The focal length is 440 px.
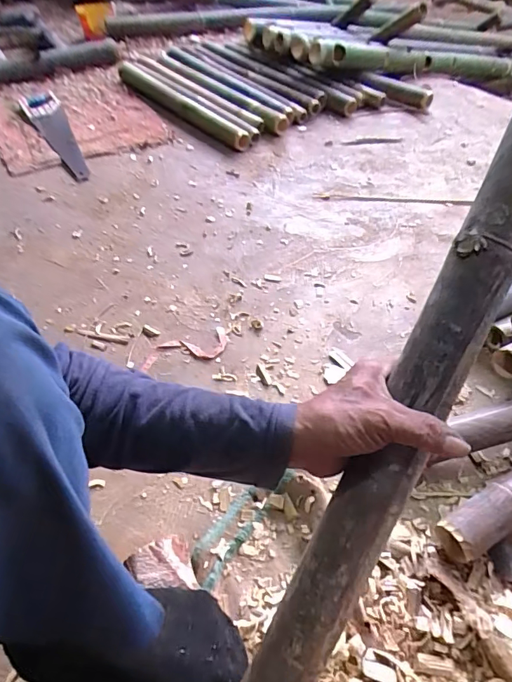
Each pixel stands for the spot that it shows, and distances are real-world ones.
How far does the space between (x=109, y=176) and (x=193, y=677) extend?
3.533ft

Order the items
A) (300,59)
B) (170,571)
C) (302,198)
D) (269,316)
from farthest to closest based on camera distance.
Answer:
(300,59), (302,198), (269,316), (170,571)

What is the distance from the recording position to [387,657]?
18.94 inches

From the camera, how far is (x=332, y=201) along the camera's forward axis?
42.22 inches

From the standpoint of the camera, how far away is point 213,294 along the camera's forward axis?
86.3 cm

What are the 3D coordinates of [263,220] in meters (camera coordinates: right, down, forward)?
(0.017, -0.283, 1.023)

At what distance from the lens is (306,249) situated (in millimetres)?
965

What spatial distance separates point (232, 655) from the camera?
0.433 meters

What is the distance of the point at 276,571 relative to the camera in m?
0.546

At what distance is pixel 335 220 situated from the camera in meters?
1.022

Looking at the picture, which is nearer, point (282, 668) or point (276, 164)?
point (282, 668)

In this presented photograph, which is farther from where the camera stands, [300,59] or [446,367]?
[300,59]

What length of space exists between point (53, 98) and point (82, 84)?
14.2 centimetres

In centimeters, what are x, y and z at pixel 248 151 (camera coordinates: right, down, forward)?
(-2.2, -51.6, 119.0)

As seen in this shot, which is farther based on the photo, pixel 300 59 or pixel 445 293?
pixel 300 59

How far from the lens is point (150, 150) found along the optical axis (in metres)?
1.186

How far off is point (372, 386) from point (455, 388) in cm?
6.5

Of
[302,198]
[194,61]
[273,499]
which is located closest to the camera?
[273,499]

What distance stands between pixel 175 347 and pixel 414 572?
49.6cm

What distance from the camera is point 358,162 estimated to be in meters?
1.213

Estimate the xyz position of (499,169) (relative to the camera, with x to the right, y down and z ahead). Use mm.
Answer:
(203, -143, 365)

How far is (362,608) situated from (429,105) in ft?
4.627

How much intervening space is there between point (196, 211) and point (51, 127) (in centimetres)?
55.7
